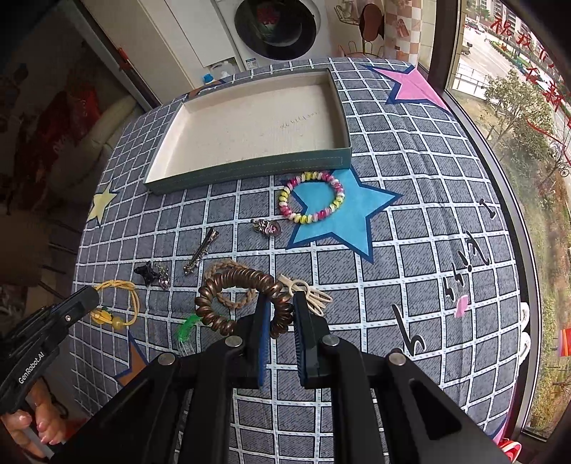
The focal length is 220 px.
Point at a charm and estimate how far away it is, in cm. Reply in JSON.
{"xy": [268, 227], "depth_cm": 23.4}
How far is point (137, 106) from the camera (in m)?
0.984
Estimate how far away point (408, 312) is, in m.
0.177
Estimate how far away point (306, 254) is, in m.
0.221
